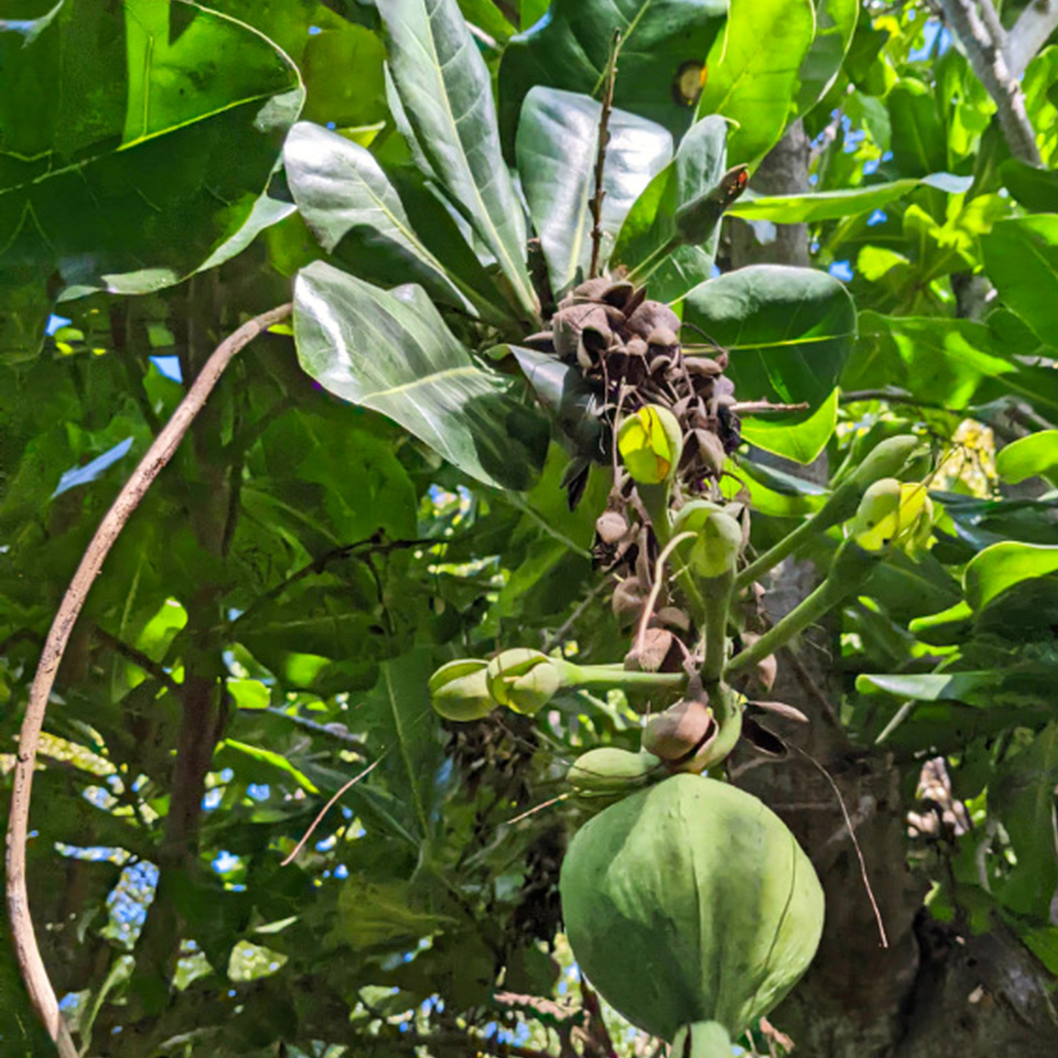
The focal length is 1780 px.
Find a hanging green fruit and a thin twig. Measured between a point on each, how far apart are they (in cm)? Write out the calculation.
Hanging green fruit: at (690, 923), depth ≈ 57.5 cm
Thin twig: at (602, 153), depth ≈ 71.3 cm
Offset in the image plane ≈ 28.8 cm
Depth offset = 71.3 − 57.5 = 13.8 cm
Distance = √(offset in the image plane² + depth offset²) = √(28.8² + 13.8²) = 31.9 cm
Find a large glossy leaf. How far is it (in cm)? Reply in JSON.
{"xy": [442, 79], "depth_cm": 77.9}
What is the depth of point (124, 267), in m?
0.71
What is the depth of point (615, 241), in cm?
77.0
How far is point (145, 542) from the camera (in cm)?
113.5
